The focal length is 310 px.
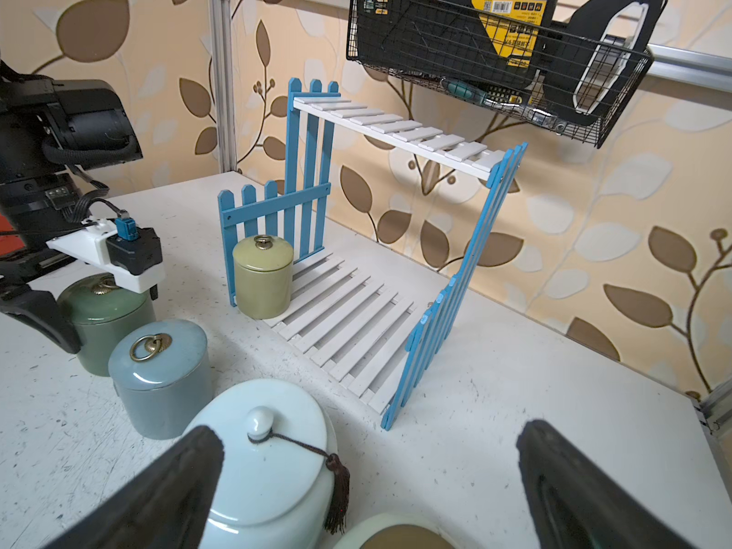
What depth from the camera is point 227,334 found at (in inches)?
17.33

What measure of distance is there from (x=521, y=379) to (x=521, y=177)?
0.32 m

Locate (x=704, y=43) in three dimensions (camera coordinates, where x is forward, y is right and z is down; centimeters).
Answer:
(38.0, 42.4, -27.1)

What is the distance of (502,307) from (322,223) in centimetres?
38.7

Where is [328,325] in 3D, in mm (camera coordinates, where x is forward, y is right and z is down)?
(477, -58, 73)

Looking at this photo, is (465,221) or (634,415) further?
(465,221)

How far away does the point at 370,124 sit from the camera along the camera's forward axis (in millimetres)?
374

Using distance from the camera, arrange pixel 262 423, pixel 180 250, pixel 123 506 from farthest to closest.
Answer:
pixel 180 250
pixel 262 423
pixel 123 506

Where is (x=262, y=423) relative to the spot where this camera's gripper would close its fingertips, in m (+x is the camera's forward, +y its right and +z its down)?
(0.129, -0.075, 0.052)

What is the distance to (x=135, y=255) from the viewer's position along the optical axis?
283 millimetres

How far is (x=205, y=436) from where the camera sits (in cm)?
9.0

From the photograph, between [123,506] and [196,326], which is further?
[196,326]

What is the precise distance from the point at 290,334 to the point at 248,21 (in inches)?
27.61

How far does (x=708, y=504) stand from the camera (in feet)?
1.24

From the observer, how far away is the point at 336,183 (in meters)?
0.75

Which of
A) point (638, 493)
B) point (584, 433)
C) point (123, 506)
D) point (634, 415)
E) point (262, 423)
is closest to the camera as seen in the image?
point (123, 506)

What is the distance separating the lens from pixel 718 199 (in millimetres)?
433

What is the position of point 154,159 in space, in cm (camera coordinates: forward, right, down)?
(76.1, -52.8, -26.9)

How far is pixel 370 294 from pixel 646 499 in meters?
0.43

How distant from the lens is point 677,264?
48.2 centimetres

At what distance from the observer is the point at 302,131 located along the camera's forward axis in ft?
2.26

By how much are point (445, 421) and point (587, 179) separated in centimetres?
42.3

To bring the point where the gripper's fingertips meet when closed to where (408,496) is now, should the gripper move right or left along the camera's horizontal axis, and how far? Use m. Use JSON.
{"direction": "right", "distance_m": 0.043}

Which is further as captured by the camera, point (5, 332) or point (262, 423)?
point (5, 332)

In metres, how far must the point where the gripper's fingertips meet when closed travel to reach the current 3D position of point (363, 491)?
0.28

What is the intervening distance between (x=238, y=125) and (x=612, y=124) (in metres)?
0.83

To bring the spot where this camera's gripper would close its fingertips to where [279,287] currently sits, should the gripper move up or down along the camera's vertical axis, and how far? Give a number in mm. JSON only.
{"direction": "up", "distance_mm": 34}
